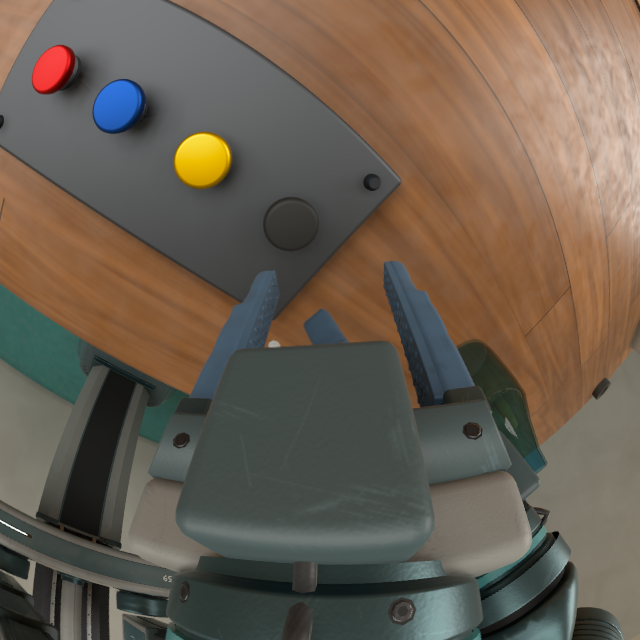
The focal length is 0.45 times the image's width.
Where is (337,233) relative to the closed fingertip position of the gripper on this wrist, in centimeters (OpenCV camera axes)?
(1.0, -5.7, 9.8)

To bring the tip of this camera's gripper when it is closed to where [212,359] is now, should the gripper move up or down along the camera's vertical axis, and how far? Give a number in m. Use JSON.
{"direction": "down", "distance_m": 0.039}

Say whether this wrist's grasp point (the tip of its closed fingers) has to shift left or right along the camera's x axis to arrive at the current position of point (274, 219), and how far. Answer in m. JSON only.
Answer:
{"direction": "left", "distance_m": 0.042}

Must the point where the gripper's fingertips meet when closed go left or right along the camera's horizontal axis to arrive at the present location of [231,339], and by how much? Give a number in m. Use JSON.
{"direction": "left", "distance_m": 0.041}

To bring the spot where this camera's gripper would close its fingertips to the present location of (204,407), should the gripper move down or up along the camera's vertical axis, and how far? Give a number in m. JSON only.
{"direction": "down", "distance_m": 0.050}

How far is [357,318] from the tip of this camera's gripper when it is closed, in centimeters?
18.4

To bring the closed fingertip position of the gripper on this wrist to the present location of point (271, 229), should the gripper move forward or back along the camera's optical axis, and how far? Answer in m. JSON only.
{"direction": "forward", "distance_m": 0.056}

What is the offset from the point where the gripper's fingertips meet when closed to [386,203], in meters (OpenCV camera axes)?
(0.061, -0.093, 0.103)

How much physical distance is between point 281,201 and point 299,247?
1.66 inches

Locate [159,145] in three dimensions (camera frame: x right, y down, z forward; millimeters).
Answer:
(-134, -146, 185)

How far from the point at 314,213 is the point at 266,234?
0.042m

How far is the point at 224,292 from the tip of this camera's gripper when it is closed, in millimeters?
150

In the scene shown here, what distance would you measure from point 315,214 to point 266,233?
0.043m

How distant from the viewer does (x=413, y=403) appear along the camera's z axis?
0.476 metres

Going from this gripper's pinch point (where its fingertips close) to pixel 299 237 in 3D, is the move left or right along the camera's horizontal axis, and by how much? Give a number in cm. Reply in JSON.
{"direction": "left", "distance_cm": 2.3}

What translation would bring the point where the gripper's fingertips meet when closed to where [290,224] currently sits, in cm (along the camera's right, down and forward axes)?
(-3.0, -5.3, 5.7)

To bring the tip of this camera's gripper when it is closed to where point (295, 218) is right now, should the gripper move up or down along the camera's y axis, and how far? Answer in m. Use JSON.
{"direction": "up", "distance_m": 0.057}

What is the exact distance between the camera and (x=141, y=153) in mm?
184

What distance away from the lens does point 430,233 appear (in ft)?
0.976

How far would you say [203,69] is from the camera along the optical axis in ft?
0.513
